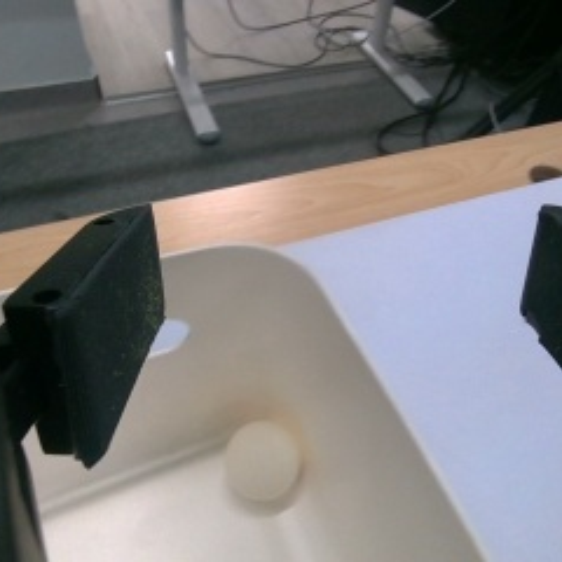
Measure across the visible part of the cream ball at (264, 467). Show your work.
True span ≈ 4.4 cm
Endpoints: (264, 420), (264, 502)
Span in pixels = 502 - 420 = 82 px
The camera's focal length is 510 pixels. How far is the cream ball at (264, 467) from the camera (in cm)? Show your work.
Depth = focal length × true span / span in pixels = 510 × 4.4 / 82 = 27.4 cm
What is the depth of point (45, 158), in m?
1.48
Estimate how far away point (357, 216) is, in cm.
46.9
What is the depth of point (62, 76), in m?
1.59
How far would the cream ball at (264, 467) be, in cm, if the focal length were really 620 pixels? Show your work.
Depth = focal length × true span / span in pixels = 620 × 4.4 / 82 = 33.3 cm
